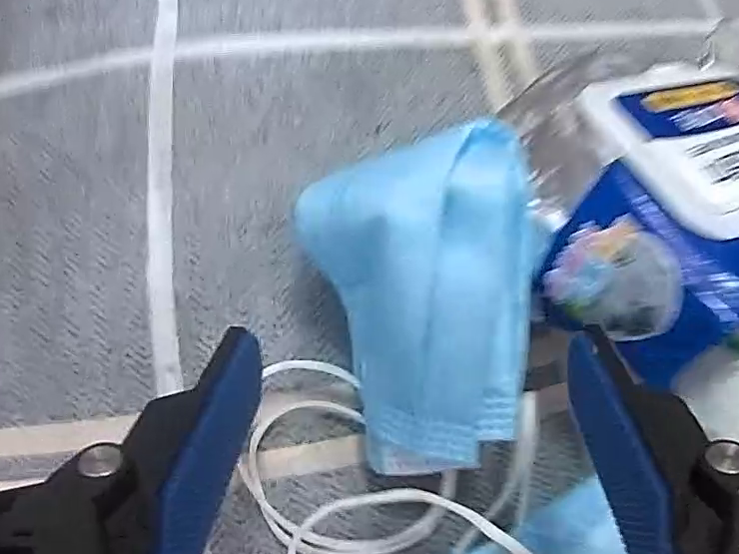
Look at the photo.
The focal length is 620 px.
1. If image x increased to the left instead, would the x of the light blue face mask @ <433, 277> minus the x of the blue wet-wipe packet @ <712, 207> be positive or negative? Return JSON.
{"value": "positive"}
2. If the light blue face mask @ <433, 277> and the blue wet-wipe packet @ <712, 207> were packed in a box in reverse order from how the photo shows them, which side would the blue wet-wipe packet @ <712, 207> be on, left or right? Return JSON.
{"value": "left"}
